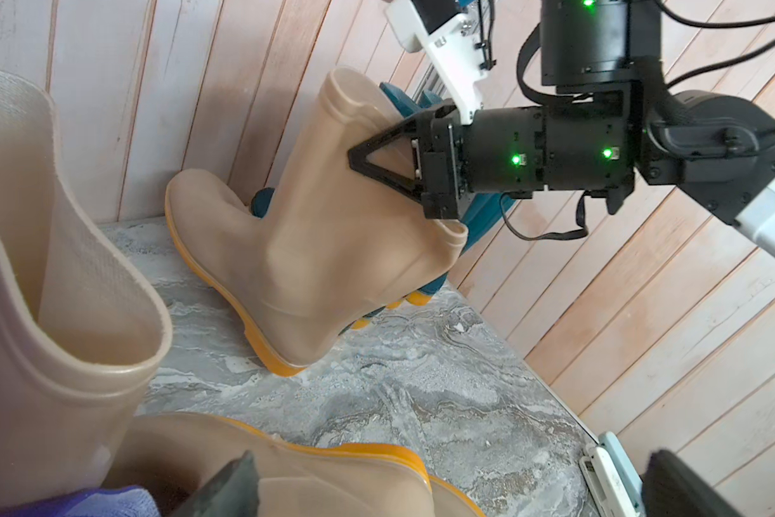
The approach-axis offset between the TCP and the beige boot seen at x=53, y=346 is 3.8cm.
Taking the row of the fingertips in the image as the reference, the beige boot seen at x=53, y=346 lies above it.
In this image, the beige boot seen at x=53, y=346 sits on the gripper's left.
